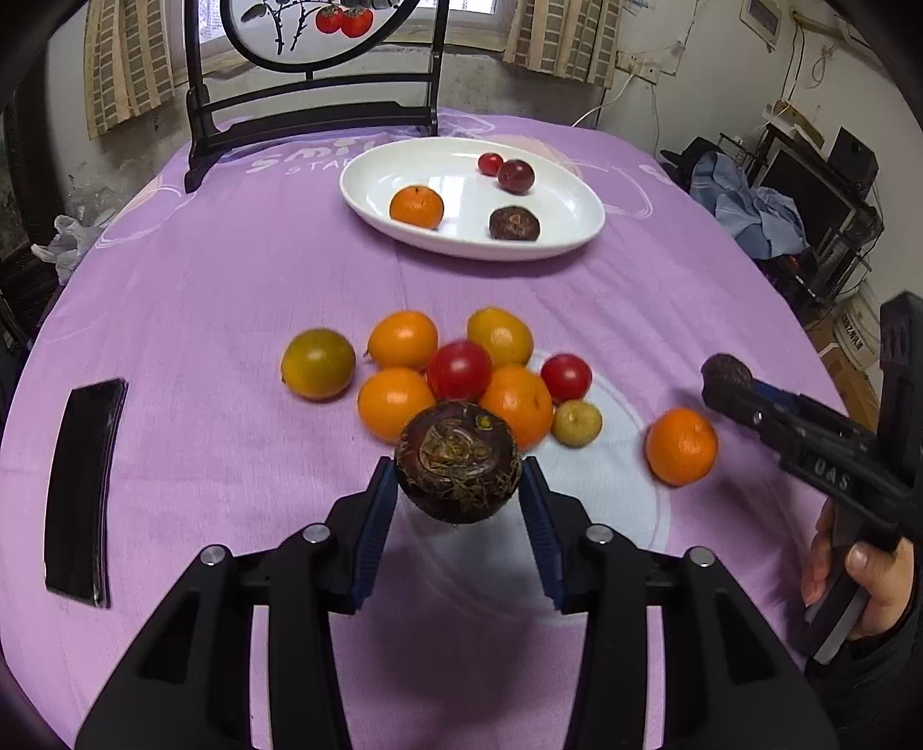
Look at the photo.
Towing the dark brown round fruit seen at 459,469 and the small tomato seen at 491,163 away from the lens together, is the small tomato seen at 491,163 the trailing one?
No.
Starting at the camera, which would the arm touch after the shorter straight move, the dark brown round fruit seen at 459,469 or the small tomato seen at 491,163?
The dark brown round fruit.
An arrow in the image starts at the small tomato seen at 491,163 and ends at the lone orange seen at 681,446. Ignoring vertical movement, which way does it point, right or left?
Right.
